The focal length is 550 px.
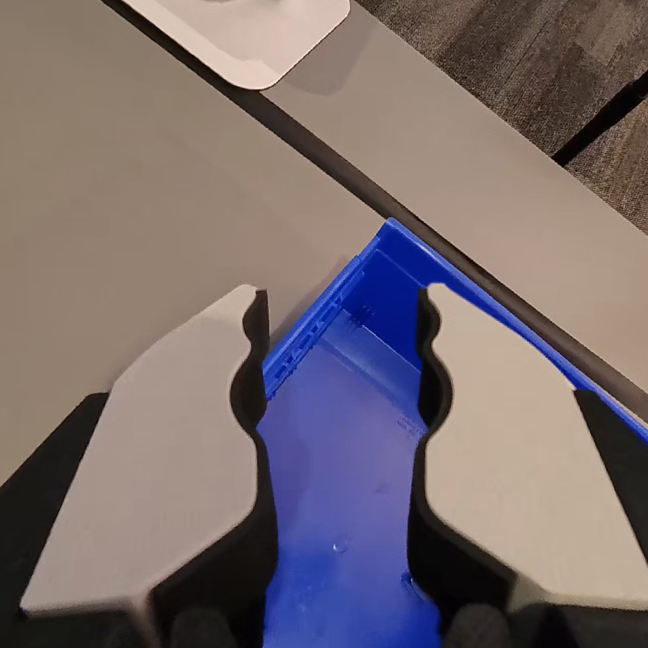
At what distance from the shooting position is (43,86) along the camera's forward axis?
0.39m

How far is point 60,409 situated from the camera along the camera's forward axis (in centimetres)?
32.7

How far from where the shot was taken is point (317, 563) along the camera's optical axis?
1.104 feet

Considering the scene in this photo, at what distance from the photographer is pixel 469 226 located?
1.514ft

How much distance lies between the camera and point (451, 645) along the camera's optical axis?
0.189 feet

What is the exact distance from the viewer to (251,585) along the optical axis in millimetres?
75

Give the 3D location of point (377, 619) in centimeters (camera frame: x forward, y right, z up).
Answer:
(33.5, 3.4, -18.2)

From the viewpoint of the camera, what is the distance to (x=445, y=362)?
100 millimetres

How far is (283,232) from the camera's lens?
408mm

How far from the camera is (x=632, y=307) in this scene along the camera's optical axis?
0.48 metres

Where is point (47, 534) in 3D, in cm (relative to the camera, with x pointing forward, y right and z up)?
(7.2, -3.5, -2.7)
